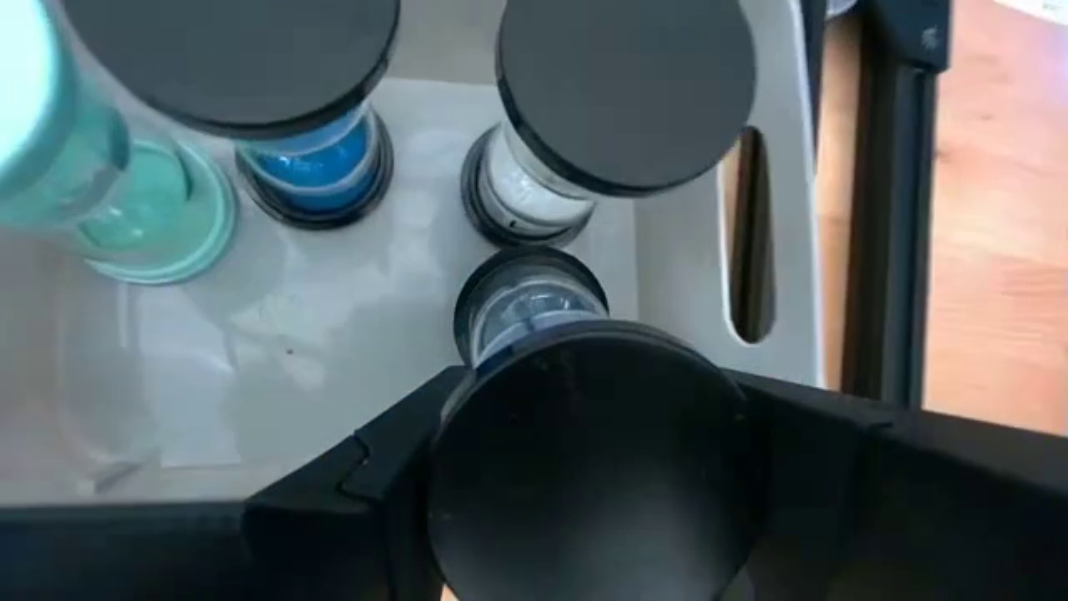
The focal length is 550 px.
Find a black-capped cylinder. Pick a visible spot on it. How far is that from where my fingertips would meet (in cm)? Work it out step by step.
Where the fingertips would meet: pixel (584, 391), depth: about 10.9 cm
Black-capped cylinder: pixel (583, 458), depth: about 7.1 cm
Forward = object depth - fingertip depth = 7.1 - 10.9 = -3.8 cm
Right of the fingertips: about -0.4 cm
Down from the fingertips: about 0.2 cm
Straight-line distance = sqrt(forward^2 + right^2 + down^2) = sqrt((-3.8)^2 + (-0.4)^2 + 0.2^2) = 3.8 cm
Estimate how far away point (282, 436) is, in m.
0.166
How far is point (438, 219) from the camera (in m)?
0.182
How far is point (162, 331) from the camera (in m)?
0.160
